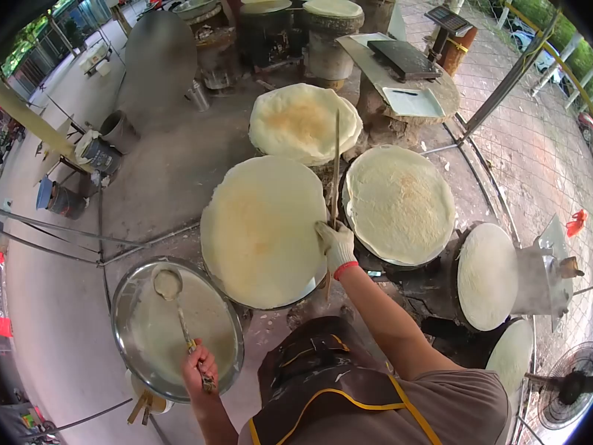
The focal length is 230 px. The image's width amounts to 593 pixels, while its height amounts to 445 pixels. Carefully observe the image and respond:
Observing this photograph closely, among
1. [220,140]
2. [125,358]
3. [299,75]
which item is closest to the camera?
[125,358]

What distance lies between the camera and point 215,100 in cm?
191.1

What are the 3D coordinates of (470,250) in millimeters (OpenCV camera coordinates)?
(608, 93, 619)

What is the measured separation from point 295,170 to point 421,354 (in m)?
0.471

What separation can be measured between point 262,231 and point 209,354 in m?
0.309

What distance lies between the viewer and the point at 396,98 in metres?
0.894

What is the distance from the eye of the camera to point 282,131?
0.743 metres

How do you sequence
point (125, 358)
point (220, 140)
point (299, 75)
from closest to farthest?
1. point (125, 358)
2. point (220, 140)
3. point (299, 75)

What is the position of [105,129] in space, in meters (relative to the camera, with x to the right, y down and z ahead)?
(-1.761, -0.870, 1.413)

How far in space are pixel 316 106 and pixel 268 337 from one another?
4.353ft

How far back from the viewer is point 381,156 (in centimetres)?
68.8

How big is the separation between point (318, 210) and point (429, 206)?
403mm

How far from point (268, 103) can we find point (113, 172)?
6.485 ft

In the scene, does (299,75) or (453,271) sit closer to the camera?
(453,271)

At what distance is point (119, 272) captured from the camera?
132.1 cm

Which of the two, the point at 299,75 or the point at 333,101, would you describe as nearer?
the point at 333,101

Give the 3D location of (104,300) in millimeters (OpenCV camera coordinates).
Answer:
(-1636, 658, 1334)

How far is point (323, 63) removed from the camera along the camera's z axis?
1.469m

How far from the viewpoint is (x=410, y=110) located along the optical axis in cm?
87.0

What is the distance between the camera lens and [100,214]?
162.4 cm

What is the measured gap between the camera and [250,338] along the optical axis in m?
1.324

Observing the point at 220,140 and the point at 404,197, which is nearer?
the point at 404,197

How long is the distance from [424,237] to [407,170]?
0.740ft
